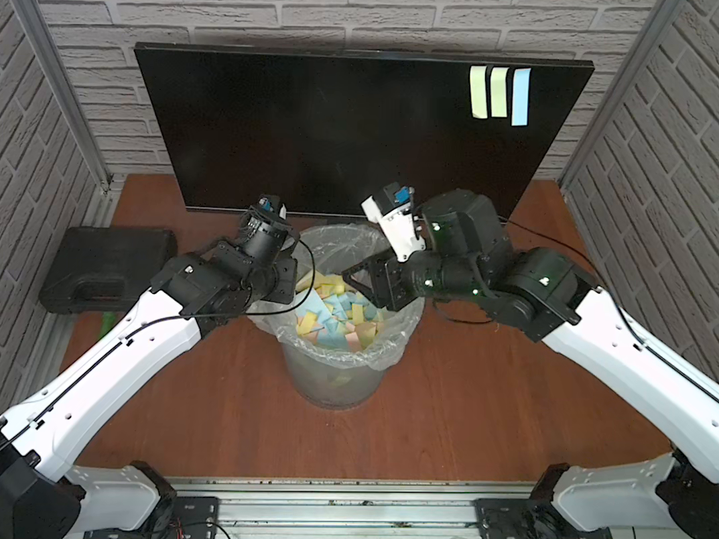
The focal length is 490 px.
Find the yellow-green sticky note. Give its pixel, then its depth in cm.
(498, 77), 65.2 cm
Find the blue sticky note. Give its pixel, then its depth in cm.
(521, 76), 64.7 cm
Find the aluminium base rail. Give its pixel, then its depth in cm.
(497, 533), 74.7 cm
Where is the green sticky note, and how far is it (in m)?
(477, 74), 0.650 m
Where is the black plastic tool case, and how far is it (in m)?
(88, 275), 0.960 m
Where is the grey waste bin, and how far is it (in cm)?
(336, 384), 77.1 cm
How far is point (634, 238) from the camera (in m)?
1.009
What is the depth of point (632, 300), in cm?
101.7
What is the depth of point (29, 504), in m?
0.383
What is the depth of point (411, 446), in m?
0.832
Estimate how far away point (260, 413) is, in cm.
87.2
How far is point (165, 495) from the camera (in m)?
0.651
